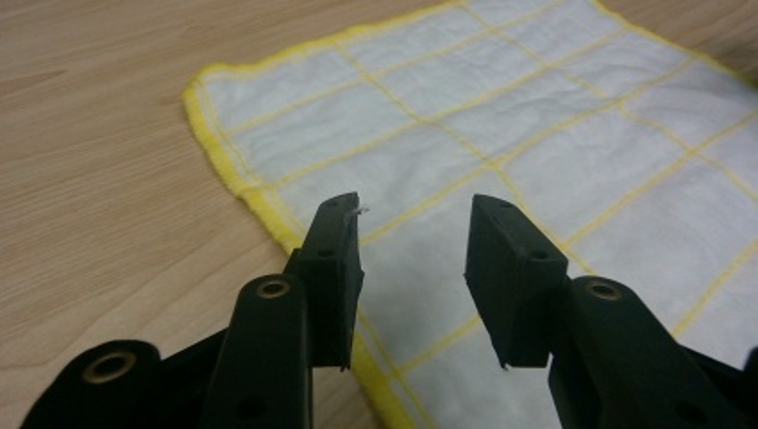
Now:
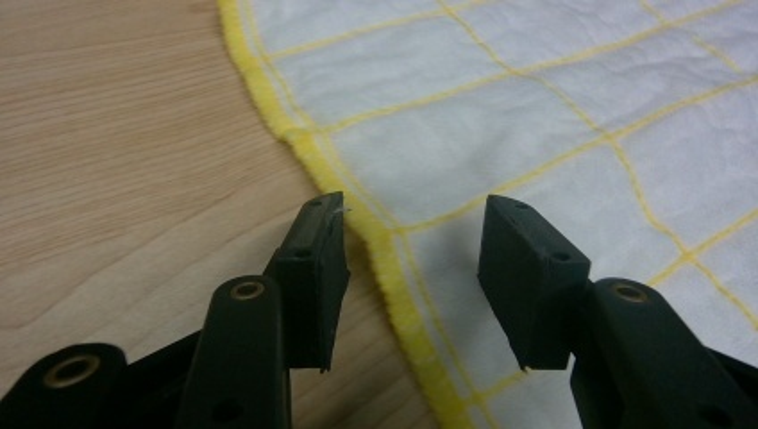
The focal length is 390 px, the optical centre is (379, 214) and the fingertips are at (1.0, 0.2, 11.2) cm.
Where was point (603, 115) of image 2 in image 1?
[490, 146]
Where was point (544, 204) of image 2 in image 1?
[444, 220]
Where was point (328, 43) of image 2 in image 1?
[272, 117]
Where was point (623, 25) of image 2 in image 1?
[511, 72]
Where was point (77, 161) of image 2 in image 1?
[80, 233]
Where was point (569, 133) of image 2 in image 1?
[461, 164]
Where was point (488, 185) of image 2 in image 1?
[400, 211]
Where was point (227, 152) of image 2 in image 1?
[198, 212]
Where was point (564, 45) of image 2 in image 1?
[462, 94]
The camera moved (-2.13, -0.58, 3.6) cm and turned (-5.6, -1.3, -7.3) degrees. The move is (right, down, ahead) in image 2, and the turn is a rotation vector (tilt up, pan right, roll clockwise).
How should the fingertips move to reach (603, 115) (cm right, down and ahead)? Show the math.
Match in image 1: (490, 146)
Lens distortion: small
Without the rotation = (490, 146) rotated by (5.6, 1.3, 7.3) degrees = (512, 121)
Disparity in x = 512 - 603 = -91 px
Pixels from centre = 512 - 379 = 133 px
Depth = (focal length * move right - pixels from centre * move ahead) / disparity = (390 * (-2.13) - 133 * 3.6) / (-91) = (-830.7 - 478.8) / (-91) = -1309.5 / (-91) = 14.4 cm
Right of the camera = (x - centre x) * depth / focal length = (603 - 379) * 14.4 / 390 = 8.3 cm
Down from the camera = (y - centre y) * depth / focal length = (115 - 214) * 14.4 / 390 = -3.7 cm
From the fingertips = (right, down, depth) - fingertips = (8.3, -3.7, 14.4) - (1.0, 0.2, 11.2) = (7.3, -3.9, 3.2) cm
Would the fingertips close on that exact spot? no
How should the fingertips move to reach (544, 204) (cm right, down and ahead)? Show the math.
Match in image 1: (444, 220)
Lens distortion: small
Without the rotation = (444, 220) rotated by (5.6, 1.3, 7.3) degrees = (454, 191)
Disparity in x = 454 - 544 = -90 px
Pixels from centre = 454 - 379 = 75 px
Depth = (focal length * move right - pixels from centre * move ahead) / disparity = (390 * (-2.13) - 75 * 3.6) / (-90) = (-830.7 - 270) / (-90) = -1100.7 / (-90) = 12.2 cm
Right of the camera = (x - centre x) * depth / focal length = (544 - 379) * 12.2 / 390 = 5.2 cm
Down from the camera = (y - centre y) * depth / focal length = (204 - 214) * 12.2 / 390 = -0.3 cm
From the fingertips = (right, down, depth) - fingertips = (5.2, -0.3, 12.2) - (1.0, 0.2, 11.2) = (4.2, -0.5, 1.0) cm
Would the fingertips close on that exact spot? maybe
